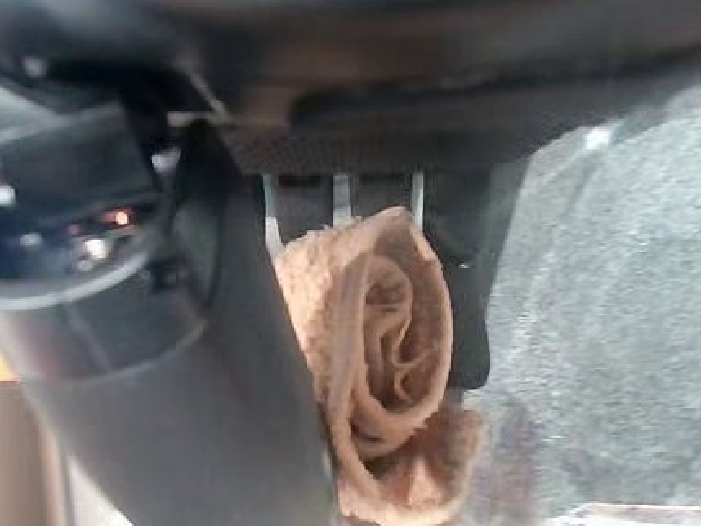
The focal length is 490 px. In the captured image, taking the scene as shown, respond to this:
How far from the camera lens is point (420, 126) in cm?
7.3

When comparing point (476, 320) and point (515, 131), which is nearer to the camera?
point (515, 131)

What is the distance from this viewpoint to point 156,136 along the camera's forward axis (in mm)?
62

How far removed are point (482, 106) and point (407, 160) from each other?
18 mm

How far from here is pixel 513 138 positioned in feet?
0.261

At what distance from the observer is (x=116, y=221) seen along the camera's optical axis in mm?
60

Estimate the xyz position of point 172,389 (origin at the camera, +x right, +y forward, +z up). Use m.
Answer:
(-0.024, 0.063, -0.017)

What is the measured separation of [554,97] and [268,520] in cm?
7.9

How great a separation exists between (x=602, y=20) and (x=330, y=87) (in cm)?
3.0

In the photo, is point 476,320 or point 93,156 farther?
point 476,320

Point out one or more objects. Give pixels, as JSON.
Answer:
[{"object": "cloth", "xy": [386, 376]}]

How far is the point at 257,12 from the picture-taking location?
0.053 m

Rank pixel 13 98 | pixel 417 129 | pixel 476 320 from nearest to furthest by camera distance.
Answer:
1. pixel 13 98
2. pixel 417 129
3. pixel 476 320

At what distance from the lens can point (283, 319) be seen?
0.080 m

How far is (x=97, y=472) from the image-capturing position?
0.071m

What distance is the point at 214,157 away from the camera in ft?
0.223

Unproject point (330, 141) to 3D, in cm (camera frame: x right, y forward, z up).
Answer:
(-0.3, 7.7, 1.8)

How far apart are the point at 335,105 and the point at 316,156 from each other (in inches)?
0.80
